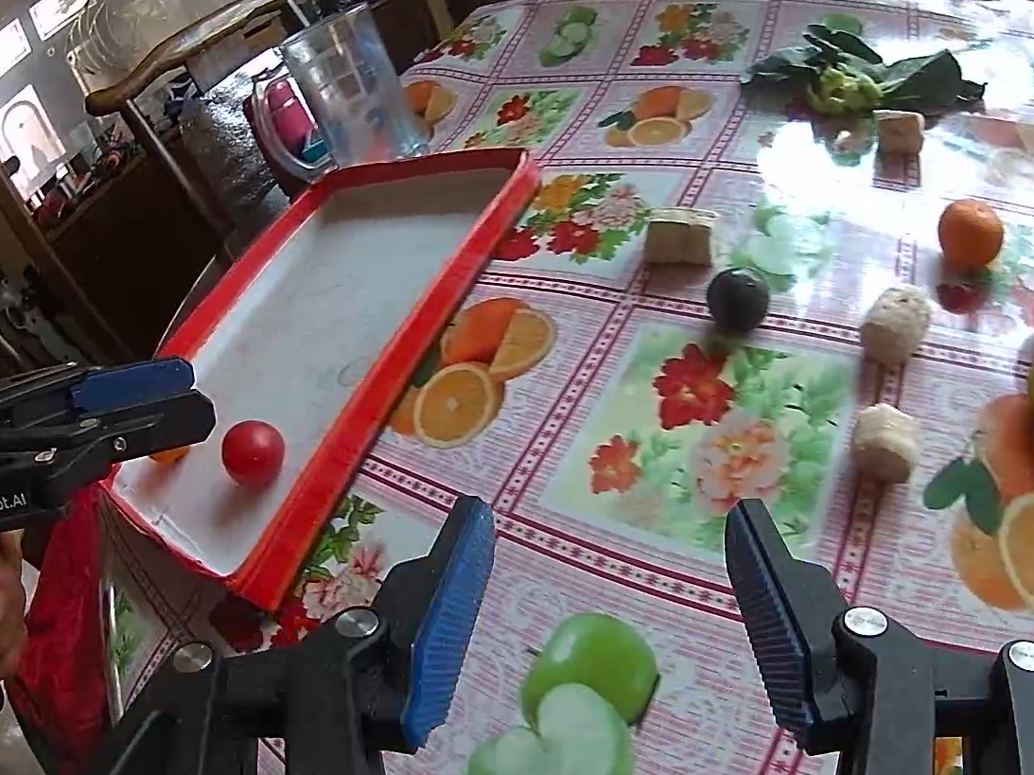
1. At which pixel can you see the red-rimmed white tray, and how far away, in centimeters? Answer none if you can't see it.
(440,316), 27.9 cm
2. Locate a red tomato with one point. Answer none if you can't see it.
(253,453)
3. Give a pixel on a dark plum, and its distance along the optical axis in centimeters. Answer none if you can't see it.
(738,299), 23.6 cm
